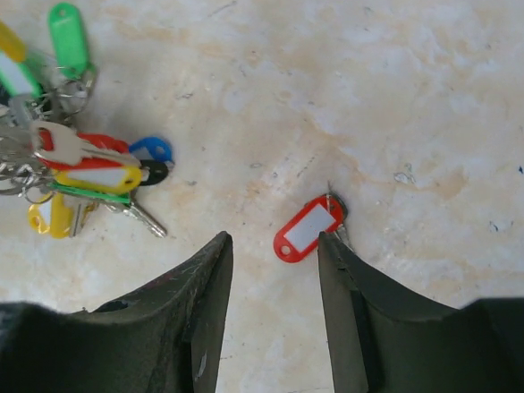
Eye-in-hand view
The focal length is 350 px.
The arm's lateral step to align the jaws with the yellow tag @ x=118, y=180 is 8.7 centimeters to the left.
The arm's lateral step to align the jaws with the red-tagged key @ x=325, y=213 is 2.7 centimeters to the right.
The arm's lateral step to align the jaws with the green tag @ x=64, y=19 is 13.7 centimeters to the left.
